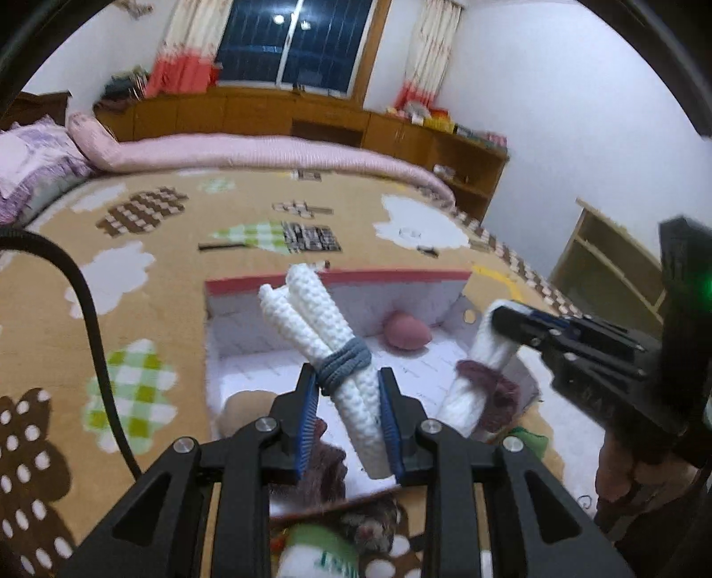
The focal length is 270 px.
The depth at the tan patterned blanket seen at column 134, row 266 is 12.3 inches.
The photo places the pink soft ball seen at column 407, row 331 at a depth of 10.8 inches.
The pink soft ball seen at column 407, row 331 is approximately 1.4 inches in width.
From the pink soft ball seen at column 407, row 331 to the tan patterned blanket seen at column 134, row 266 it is 15.2 inches.
